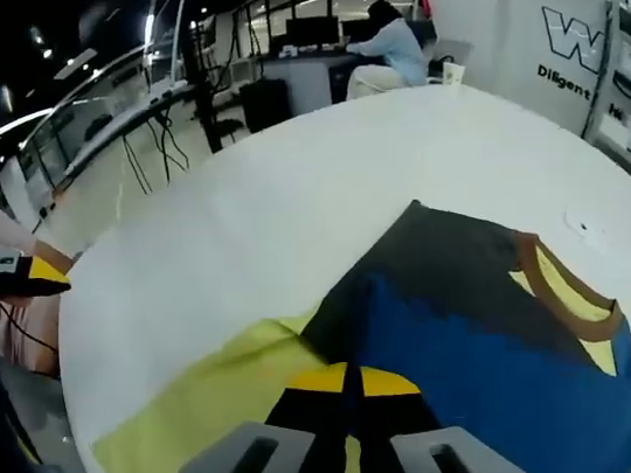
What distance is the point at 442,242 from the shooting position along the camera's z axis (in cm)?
17.4

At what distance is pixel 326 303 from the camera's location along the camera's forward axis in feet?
0.500

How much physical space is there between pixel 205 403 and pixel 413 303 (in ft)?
0.497

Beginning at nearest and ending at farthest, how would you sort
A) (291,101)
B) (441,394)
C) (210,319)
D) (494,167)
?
(441,394) < (210,319) < (494,167) < (291,101)

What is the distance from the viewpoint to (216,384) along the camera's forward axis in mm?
129

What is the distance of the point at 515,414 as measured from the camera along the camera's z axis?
78 millimetres

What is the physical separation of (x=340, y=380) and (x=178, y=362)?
0.424ft

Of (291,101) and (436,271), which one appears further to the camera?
(291,101)

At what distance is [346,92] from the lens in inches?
67.36

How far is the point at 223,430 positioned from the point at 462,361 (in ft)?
0.493

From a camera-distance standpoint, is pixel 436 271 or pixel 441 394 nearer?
pixel 441 394

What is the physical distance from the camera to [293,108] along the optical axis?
207.2 cm

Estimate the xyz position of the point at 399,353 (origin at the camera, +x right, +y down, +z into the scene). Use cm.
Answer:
(4.6, 6.6, 12.3)

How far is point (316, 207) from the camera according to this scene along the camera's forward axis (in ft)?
0.757

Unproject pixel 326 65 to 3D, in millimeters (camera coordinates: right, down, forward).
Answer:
(35, -1264, 1512)

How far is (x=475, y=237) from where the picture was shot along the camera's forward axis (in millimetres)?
173

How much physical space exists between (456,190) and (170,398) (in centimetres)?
31.4

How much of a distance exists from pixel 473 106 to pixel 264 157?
0.496m

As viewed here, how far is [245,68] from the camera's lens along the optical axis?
13.351 feet

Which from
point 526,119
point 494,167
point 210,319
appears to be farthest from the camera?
point 526,119

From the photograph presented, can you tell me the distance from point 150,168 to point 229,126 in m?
1.090

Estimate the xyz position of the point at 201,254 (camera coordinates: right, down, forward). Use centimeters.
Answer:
(-10.6, 1.5, 21.2)

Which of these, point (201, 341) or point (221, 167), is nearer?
point (201, 341)
